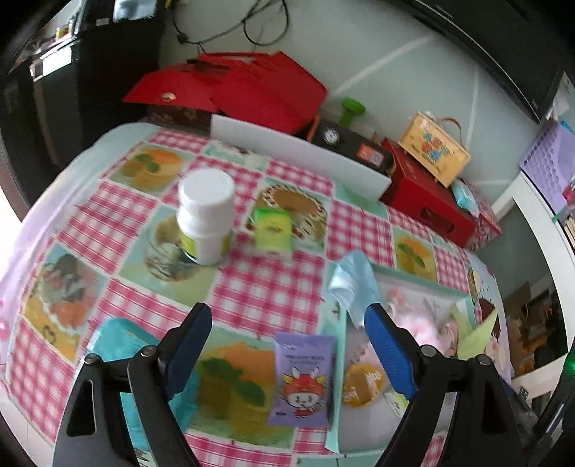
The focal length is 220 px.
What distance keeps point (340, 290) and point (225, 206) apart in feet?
0.457

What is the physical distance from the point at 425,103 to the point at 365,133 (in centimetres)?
24.3

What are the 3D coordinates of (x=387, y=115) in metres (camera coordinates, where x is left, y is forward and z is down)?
(-0.327, 0.566, -0.424)

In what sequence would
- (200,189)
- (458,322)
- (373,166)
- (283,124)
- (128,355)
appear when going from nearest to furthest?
(128,355) → (200,189) → (458,322) → (283,124) → (373,166)

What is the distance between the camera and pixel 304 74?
1.572 ft

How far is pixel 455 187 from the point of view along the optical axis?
52.8 centimetres

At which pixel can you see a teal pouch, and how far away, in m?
[119,344], 0.103 m

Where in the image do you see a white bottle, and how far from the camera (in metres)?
[207, 215], 0.178 metres

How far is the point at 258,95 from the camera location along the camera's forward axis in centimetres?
35.6

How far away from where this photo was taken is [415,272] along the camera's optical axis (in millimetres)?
340

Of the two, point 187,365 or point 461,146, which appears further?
point 461,146

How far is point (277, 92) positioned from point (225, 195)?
0.332 metres

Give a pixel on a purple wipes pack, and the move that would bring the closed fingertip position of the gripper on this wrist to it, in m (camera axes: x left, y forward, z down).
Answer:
(303, 380), offset (-0.017, 0.059, 0.097)

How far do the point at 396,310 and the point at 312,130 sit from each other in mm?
356

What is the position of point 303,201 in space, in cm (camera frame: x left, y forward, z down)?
(-2.7, 35.0, -7.4)

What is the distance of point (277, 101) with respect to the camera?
0.360m

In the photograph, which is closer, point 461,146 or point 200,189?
point 200,189

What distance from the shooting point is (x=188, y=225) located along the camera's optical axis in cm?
19.0

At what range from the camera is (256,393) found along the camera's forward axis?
0.183 meters

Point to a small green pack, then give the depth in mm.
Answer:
[273,228], 276 mm

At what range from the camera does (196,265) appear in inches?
9.62

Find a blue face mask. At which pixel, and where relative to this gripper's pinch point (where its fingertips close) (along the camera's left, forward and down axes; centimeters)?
(354, 284), offset (-6.9, 8.5, 0.3)
